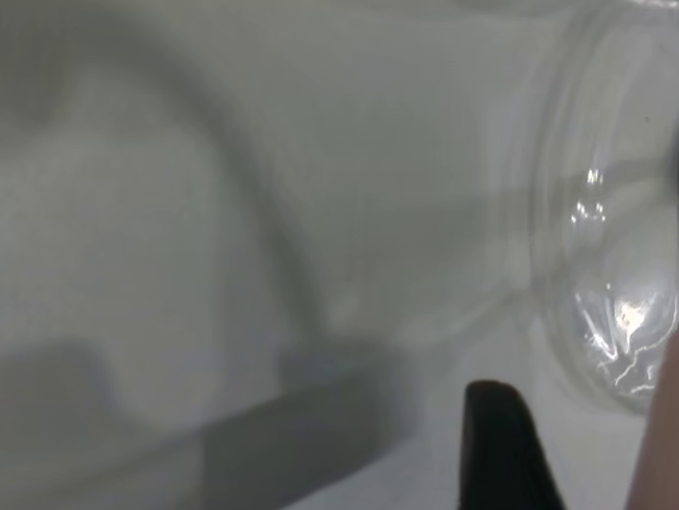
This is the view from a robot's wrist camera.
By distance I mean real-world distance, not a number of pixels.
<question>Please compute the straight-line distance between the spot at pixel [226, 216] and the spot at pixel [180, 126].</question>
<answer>0.014 meters.</answer>
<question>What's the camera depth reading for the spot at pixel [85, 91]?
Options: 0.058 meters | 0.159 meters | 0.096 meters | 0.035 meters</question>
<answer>0.096 meters</answer>
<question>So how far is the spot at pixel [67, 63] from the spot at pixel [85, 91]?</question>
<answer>0.004 meters.</answer>
